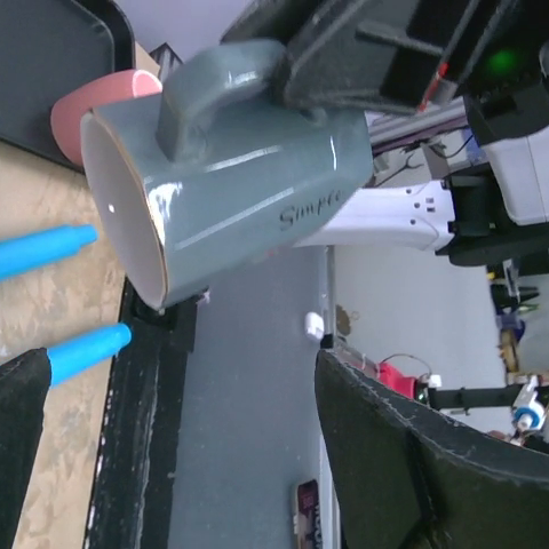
Does the grey mug at [225, 172] fall short of being as far from the camera as the pink mug at [127, 85]?

yes

Would the pink mug at [127, 85] need a longer hook than the grey mug at [225, 172] to pull it in to the camera?

yes

Suppose the pink mug at [127, 85] is dragged straight away from the grey mug at [225, 172]. Which way does it move in the camera's view, left or right?

left

Which side of the pink mug at [127, 85], right or left in the camera view, faces away from the grey mug at [225, 172]?

left

